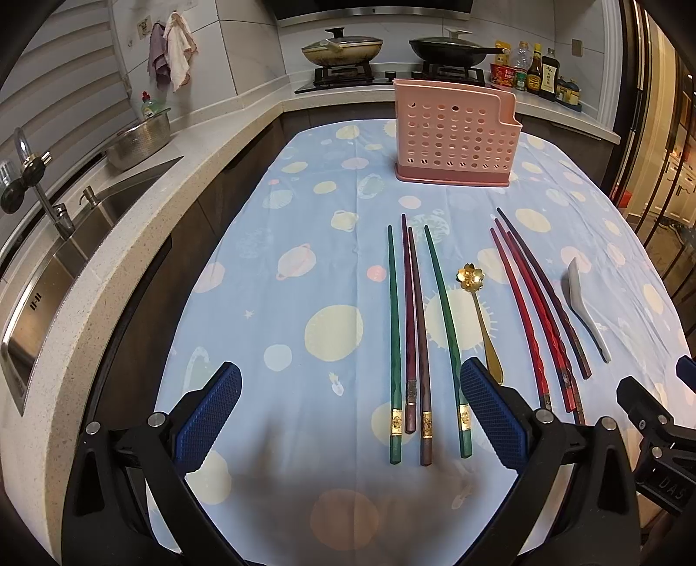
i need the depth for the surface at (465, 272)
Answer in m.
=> 0.239
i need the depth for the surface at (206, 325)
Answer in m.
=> 0.239
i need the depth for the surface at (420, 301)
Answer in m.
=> 0.230
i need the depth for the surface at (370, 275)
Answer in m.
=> 0.258
